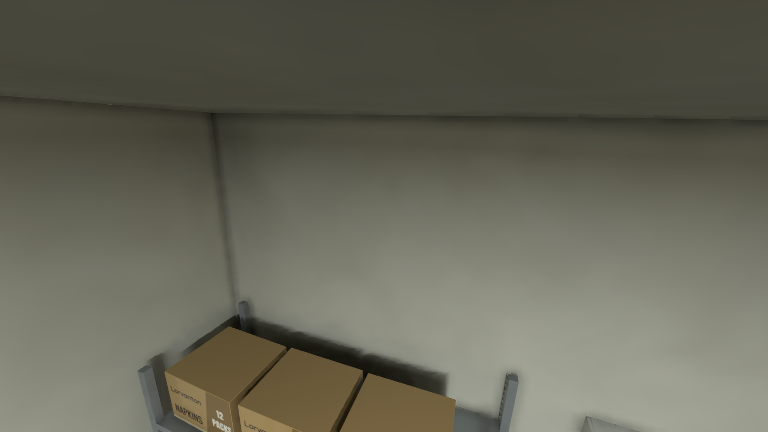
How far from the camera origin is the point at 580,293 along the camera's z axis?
85.5 cm

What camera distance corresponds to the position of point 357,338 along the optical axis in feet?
3.914

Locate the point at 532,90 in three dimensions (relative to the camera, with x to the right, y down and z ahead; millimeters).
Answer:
(174, -147, 335)

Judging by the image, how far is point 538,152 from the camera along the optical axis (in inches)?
31.41

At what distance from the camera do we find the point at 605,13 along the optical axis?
0.404ft

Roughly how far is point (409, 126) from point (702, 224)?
0.800m

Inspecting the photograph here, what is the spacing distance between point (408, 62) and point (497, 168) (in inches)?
27.53

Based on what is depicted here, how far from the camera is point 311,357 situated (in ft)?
3.469

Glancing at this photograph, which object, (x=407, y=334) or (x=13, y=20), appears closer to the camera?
(x=13, y=20)

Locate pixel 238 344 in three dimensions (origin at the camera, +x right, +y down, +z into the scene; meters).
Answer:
(-0.564, 0.498, 1.109)

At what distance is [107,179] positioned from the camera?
862 mm

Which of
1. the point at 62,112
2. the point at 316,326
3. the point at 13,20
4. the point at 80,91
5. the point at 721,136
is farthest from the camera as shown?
the point at 316,326

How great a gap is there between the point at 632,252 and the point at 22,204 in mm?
1582

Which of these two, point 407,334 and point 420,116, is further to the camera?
point 407,334

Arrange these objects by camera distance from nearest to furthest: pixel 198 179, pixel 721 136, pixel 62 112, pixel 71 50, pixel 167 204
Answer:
pixel 71 50 → pixel 721 136 → pixel 62 112 → pixel 167 204 → pixel 198 179

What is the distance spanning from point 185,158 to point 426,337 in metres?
1.130

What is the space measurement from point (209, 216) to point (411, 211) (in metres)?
0.859

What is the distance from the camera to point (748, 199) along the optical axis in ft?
2.219

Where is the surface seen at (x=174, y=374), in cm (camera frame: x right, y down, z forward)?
(-70.7, 53.5, 96.6)

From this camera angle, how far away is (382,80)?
0.989 ft

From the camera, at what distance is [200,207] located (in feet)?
3.804

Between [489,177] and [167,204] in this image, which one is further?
[167,204]

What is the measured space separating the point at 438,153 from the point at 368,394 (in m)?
0.797
